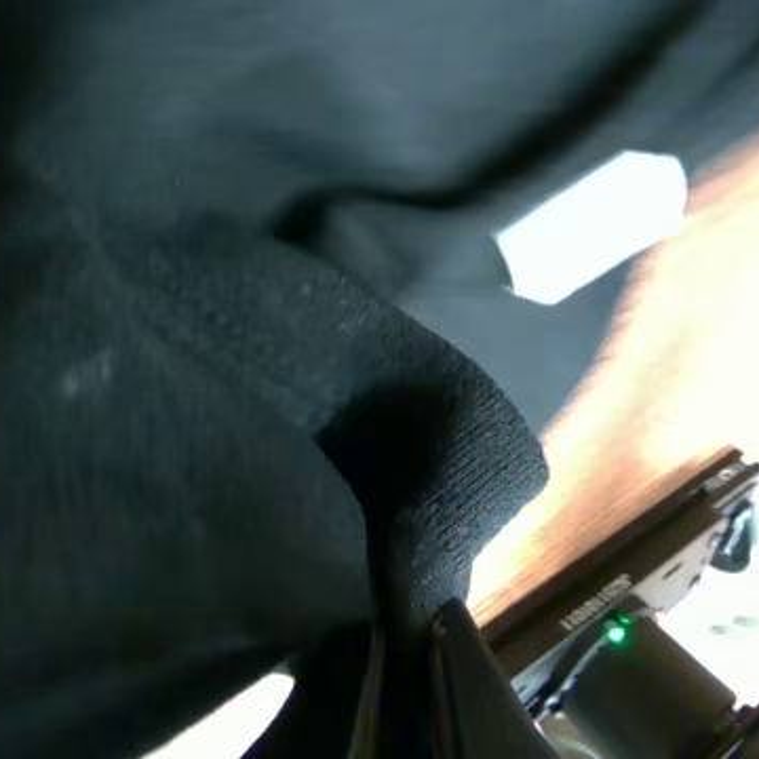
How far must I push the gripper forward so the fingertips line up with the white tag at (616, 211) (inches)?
5.8 in
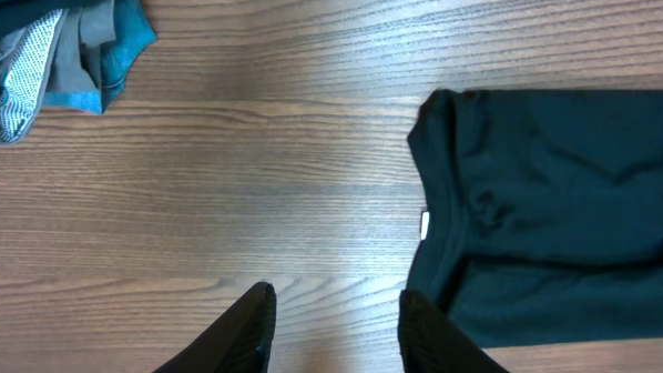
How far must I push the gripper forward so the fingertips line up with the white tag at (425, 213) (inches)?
7.8 in
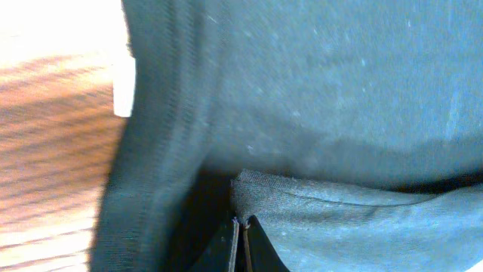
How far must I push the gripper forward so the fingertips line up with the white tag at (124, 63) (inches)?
1.5 in
